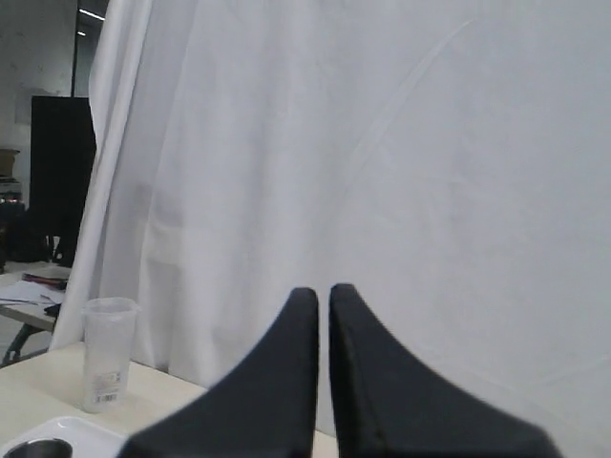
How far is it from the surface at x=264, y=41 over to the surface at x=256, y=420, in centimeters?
85.5 centimetres
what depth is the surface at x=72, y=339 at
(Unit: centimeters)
99.1 centimetres
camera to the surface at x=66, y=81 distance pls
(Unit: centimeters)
481.0 centimetres
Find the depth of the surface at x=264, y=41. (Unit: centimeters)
84.7 centimetres
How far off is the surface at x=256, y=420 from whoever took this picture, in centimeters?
6.0 centimetres
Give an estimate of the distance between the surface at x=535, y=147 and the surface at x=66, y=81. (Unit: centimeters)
510.0 centimetres
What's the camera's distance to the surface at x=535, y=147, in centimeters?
68.7 centimetres
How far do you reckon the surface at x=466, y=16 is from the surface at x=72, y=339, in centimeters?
96.2 centimetres
